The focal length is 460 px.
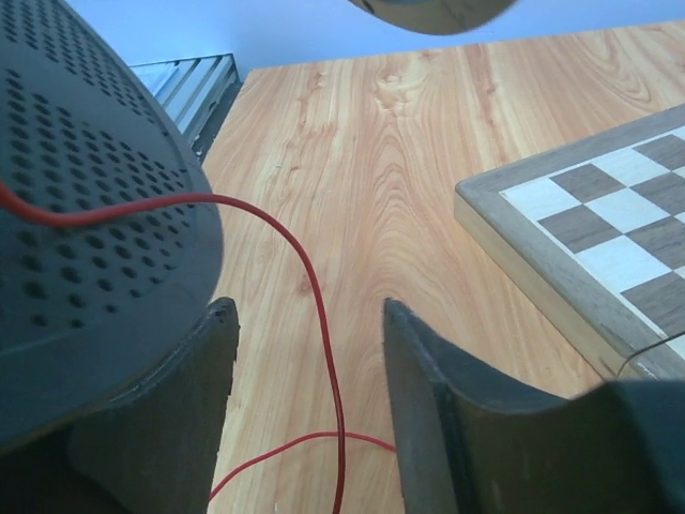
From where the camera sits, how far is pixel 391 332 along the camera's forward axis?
11.6 cm

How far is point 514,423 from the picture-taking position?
1.66 inches

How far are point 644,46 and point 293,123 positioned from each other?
34.4cm

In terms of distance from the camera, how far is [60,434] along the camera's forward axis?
4.7 centimetres

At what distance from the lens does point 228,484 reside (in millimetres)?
204

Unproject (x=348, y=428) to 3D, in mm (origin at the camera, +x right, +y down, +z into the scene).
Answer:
(3, 80, 215)

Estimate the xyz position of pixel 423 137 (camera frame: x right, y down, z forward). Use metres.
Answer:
(0.067, -0.099, 0.383)

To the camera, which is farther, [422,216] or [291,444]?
[422,216]

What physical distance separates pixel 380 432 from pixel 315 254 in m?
0.127

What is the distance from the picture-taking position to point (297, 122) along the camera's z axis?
0.432 m

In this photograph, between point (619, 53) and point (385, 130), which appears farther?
point (619, 53)

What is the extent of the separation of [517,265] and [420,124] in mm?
190

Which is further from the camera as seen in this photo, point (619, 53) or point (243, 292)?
point (619, 53)

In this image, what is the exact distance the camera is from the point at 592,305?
215 mm

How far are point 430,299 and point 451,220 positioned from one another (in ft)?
0.227

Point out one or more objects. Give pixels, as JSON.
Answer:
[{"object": "cable", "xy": [332, 375]}]

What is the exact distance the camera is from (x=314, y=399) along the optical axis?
0.228 meters

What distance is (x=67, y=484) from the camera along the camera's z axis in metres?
0.054
